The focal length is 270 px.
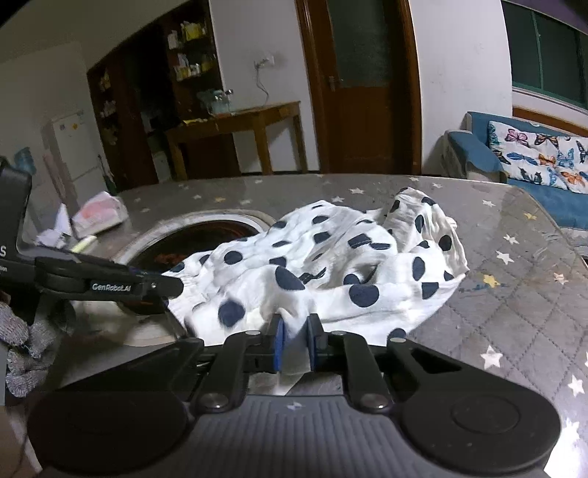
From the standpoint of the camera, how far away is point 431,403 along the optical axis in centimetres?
5.1

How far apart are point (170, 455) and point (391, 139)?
2.48 m

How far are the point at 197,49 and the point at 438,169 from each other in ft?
8.50

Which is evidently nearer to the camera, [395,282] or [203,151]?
[395,282]

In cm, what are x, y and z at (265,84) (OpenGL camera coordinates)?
(-24.9, 146.1, -199.8)

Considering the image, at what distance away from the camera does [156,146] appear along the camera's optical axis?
3.31m

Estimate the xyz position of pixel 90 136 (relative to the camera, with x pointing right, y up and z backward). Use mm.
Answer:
(-2666, 1553, -2574)

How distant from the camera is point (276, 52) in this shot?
5.870 feet

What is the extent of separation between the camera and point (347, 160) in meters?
2.37

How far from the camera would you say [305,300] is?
0.15 meters

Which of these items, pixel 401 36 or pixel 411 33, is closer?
pixel 411 33

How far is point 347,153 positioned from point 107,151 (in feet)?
10.57

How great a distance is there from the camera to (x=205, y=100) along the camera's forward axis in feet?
7.24

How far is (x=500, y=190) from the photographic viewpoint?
0.42 m

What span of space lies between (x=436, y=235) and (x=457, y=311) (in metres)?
0.09

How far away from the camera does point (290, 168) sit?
241.4 centimetres

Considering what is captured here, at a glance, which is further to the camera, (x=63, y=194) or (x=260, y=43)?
(x=63, y=194)

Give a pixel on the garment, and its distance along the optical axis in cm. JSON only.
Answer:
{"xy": [330, 265], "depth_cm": 23.9}

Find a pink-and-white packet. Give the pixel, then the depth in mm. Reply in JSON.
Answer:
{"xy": [99, 213], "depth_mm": 487}
